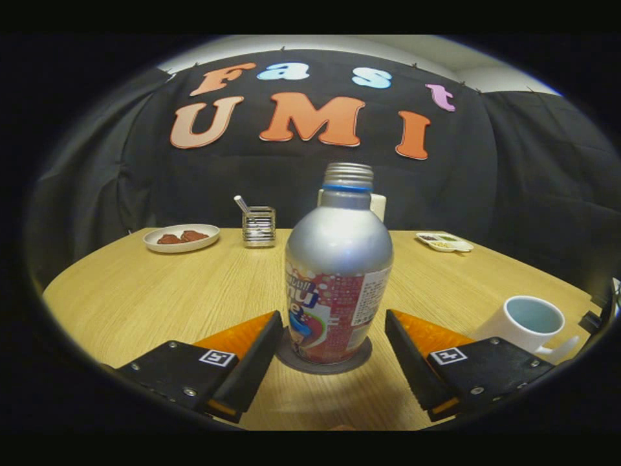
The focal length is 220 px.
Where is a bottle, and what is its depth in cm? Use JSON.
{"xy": [337, 271], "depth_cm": 9.8}
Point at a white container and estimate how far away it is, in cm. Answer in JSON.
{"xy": [378, 206], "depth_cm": 39.3}
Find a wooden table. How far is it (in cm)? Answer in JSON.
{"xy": [167, 290], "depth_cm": 21.2}
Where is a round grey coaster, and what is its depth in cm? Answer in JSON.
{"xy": [323, 364], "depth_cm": 13.7}
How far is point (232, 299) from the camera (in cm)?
21.9
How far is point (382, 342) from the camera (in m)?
0.175
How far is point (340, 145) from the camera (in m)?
0.619
